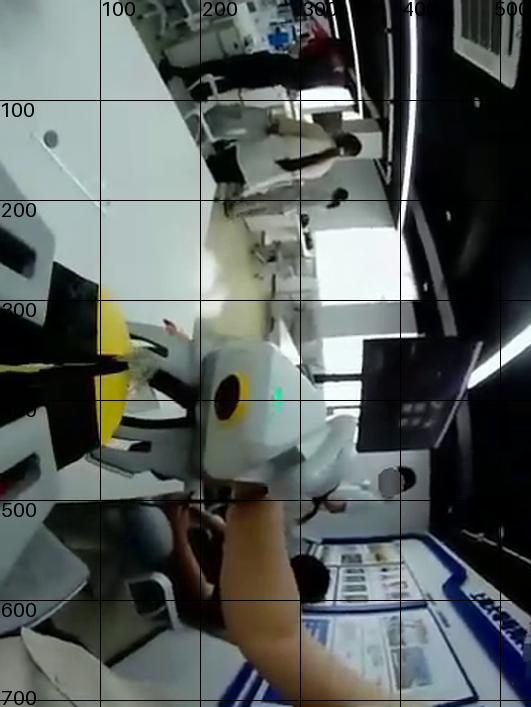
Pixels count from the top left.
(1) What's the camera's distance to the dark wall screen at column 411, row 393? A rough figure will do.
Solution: 0.9 m
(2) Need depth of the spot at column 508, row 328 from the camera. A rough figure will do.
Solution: 2.4 m
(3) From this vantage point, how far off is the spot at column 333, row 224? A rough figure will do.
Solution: 5.5 m
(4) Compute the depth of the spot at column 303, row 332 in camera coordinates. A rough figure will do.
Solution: 4.8 m
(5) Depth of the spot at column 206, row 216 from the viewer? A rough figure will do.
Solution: 1.1 m
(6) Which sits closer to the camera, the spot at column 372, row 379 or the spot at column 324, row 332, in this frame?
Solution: the spot at column 372, row 379
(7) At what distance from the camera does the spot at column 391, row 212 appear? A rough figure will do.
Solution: 5.4 m
